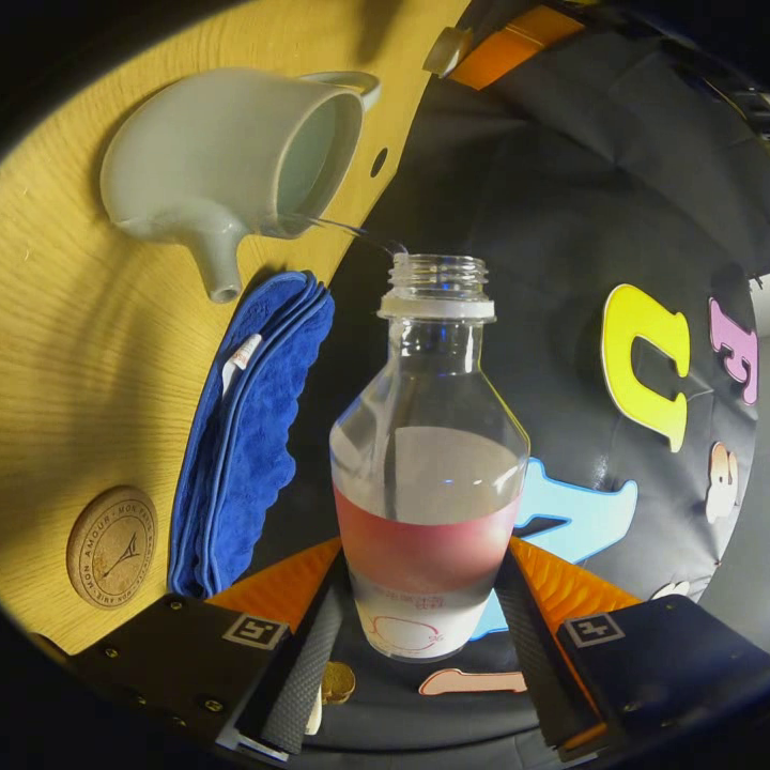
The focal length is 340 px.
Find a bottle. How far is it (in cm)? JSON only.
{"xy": [427, 434], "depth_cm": 8.2}
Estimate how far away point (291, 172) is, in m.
0.089
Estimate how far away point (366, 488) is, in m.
0.083
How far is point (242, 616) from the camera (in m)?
0.061
